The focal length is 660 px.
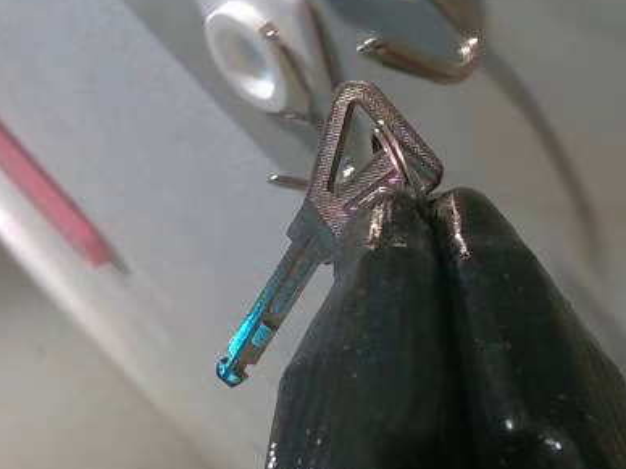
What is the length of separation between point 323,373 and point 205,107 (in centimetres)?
17.8

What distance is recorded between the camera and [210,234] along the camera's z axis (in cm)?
32.9

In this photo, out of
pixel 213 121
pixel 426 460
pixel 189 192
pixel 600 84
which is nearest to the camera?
pixel 426 460

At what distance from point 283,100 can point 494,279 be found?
10.3 cm

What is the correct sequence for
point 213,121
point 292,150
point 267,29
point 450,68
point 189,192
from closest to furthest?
point 450,68, point 267,29, point 292,150, point 213,121, point 189,192

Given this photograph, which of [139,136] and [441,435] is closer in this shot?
[441,435]

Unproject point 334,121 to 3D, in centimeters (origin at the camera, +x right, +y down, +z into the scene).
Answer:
(0.4, -2.1, 11.7)

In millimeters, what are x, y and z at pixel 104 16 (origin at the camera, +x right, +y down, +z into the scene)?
(-81, -85, 256)

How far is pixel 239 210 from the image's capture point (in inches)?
10.68

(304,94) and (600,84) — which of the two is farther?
(304,94)

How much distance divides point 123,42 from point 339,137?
17.2cm

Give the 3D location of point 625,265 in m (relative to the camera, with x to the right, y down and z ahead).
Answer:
(0.054, 0.005, 0.109)

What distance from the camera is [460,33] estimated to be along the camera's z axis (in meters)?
0.104

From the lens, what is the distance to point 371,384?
0.202ft

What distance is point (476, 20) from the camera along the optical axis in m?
0.099

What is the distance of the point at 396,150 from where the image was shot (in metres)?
0.108

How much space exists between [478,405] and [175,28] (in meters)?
0.173

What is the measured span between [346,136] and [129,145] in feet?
0.830

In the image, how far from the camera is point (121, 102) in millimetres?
312

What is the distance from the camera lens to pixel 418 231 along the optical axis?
0.268ft

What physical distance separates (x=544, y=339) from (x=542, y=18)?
5.0 cm

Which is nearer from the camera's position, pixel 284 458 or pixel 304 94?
pixel 284 458

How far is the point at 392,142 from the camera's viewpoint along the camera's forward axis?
0.355ft
